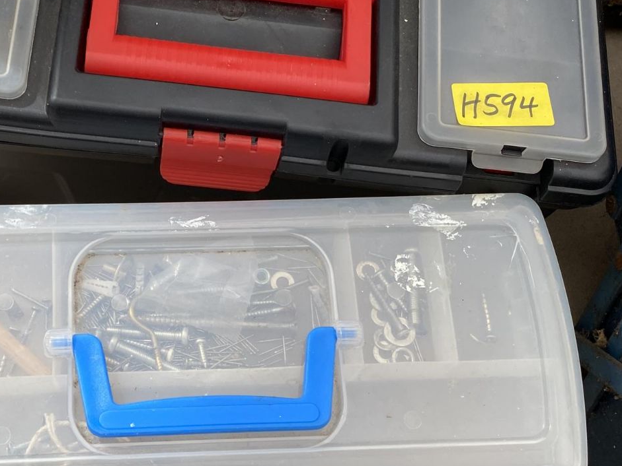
What distance is the black plastic toolbox at (210, 20) from the camera at (inches)? No need to be exact. Just the number.
Answer:
22
What's the z-distance of the clear plastic storage box at (196, 360) from the camera (inches)? No need to be exact. Just the number.
Answer:
22
Actual length of the red latch clasp at (218, 159), please. I need it in inches. No need to be exact. Just the number.
Answer:
2
